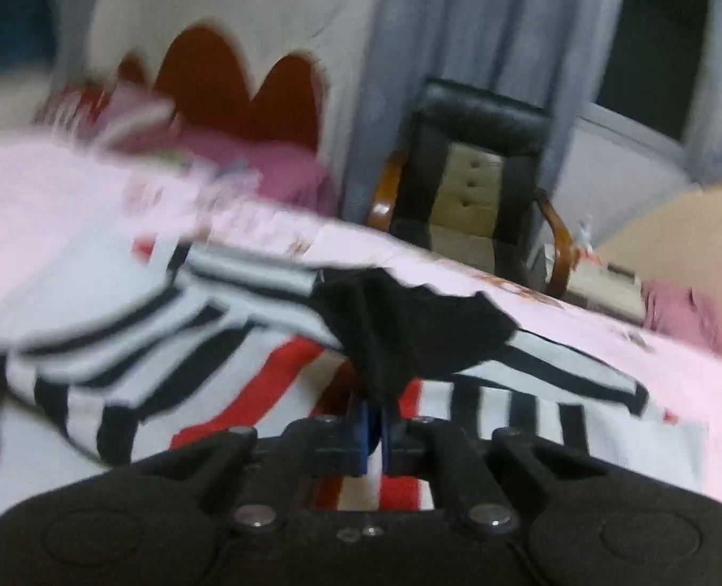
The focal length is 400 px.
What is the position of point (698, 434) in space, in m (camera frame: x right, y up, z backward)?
(0.256, -0.105, -0.204)

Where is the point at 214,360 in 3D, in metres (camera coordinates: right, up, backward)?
(-0.091, -0.041, -0.233)

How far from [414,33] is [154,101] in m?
1.098

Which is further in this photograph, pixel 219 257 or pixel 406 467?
pixel 219 257

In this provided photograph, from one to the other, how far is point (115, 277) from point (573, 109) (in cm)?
134.4

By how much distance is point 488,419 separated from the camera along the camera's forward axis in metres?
0.218

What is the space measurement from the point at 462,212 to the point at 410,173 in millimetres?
204

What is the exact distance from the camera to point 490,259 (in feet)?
3.708

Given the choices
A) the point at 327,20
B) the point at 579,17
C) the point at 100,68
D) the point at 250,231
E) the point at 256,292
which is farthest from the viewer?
the point at 100,68

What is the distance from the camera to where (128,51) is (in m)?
1.555

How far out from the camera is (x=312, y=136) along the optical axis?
1502mm

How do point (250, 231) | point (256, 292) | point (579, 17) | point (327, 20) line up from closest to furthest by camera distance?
1. point (256, 292)
2. point (250, 231)
3. point (579, 17)
4. point (327, 20)

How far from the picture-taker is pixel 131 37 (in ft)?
4.990

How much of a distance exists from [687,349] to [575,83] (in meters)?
1.103

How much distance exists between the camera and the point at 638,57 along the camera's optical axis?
1007 millimetres

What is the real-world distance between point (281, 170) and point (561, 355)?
50.24 inches

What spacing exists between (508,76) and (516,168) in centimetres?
33.1

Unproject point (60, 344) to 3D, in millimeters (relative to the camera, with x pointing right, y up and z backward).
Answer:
(-213, -34, -219)

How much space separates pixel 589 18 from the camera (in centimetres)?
90.7

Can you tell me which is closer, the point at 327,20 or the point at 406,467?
the point at 406,467

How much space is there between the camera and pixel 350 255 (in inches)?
13.82

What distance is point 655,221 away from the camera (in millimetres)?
1175

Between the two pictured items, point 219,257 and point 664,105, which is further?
point 664,105
